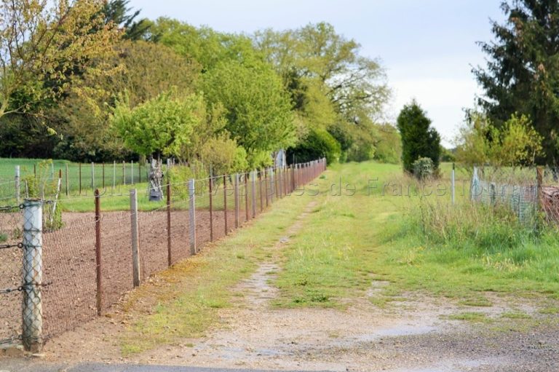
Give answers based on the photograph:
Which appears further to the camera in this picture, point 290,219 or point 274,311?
point 290,219

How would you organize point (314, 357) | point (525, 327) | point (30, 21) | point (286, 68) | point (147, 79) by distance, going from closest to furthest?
point (314, 357) < point (525, 327) < point (30, 21) < point (147, 79) < point (286, 68)

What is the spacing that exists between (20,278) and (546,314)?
792 cm

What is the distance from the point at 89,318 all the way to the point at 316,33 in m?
66.4

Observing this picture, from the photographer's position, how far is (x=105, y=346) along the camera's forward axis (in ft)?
25.3

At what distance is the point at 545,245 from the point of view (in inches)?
535

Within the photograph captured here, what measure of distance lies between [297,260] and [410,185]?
2093cm

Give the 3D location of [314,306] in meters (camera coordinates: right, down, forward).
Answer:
(0.47, 1.62, 10.03)

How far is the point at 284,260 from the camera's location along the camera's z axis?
14.7 metres

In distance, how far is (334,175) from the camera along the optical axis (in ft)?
202

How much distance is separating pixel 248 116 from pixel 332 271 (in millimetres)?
25683

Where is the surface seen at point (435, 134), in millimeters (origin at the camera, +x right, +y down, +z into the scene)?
(8222, -2721, 39281)

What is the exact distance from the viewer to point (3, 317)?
9.06 m

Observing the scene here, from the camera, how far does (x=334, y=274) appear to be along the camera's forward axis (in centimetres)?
1272

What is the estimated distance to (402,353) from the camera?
736cm

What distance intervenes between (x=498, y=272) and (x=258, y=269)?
13.8ft

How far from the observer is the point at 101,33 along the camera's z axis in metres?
22.7

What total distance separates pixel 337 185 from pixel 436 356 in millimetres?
38031

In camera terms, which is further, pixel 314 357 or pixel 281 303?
pixel 281 303

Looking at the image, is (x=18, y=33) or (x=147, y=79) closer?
(x=18, y=33)

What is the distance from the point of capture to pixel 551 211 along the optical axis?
14.9 meters

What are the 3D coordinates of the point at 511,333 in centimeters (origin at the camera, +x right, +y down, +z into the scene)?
(256, 163, 824)

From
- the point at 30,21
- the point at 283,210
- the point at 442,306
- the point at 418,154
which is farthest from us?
the point at 418,154
